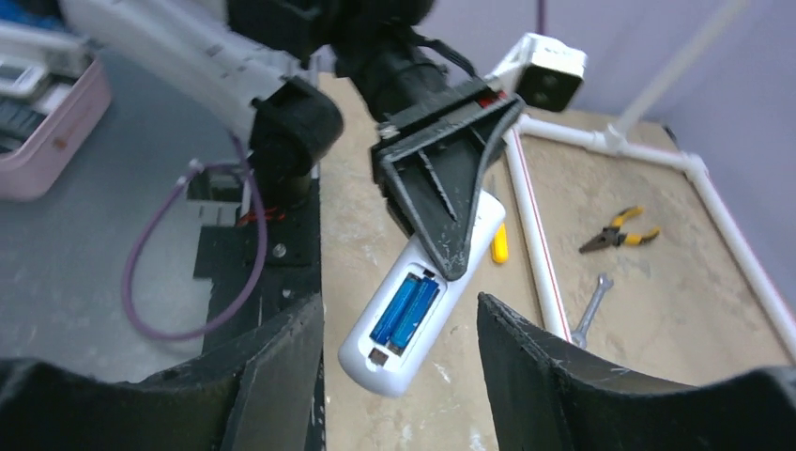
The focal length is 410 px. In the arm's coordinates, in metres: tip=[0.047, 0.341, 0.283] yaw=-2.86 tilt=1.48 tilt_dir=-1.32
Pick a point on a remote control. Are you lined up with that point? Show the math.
Remote control: at (361, 352)
Where the gripper would land if lowered straight down: (357, 389)
Offset right in the picture ≈ 0.000 m
Offset up in the picture ≈ 0.017 m
Picture right, in the arm's axes = (cos(yaw), sin(yaw)) = (cos(-2.86), sin(-2.86)) = (-0.961, -0.278)
Picture up, in the arm's axes = (-sin(yaw), cos(yaw)) = (0.278, -0.961)
Move = offset right × picture right + offset up × picture up = 0.000 × (-0.961, -0.278) + 0.017 × (0.278, -0.961) = (0.005, -0.016) m
Goal = tip + move = (0.047, 0.341) + (0.005, -0.016) = (0.052, 0.325) m
Distance to move = √(0.005² + (-0.016)²) = 0.017 m
Lined up (within 0.02 m)? 0.017 < 0.02, so yes
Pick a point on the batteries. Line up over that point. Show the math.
Batteries: at (405, 311)
Where the gripper would land if lowered straight down: (357, 389)
Offset right in the picture ≈ 0.022 m
Offset up in the picture ≈ 0.039 m
Picture right, in the arm's axes = (cos(yaw), sin(yaw)) = (cos(-2.86), sin(-2.86)) = (-0.961, -0.278)
Picture up, in the arm's axes = (-sin(yaw), cos(yaw)) = (0.278, -0.961)
Move = offset right × picture right + offset up × picture up = 0.022 × (-0.961, -0.278) + 0.039 × (0.278, -0.961) = (-0.010, -0.044) m
Goal = tip + move = (0.047, 0.341) + (-0.010, -0.044) = (0.037, 0.297) m
Distance to move = √((-0.010)² + (-0.044)²) = 0.045 m
Lined up already (within 0.02 m)? 0.045 ≥ 0.02, so no
